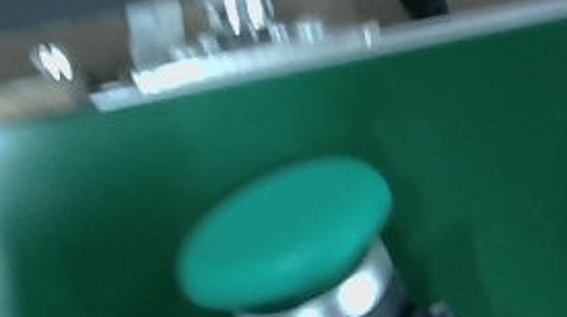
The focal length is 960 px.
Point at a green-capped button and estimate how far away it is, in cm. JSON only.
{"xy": [291, 233], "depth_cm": 17.4}
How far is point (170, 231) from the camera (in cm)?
17.8
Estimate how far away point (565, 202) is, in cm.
18.2
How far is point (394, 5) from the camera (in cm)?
24.8
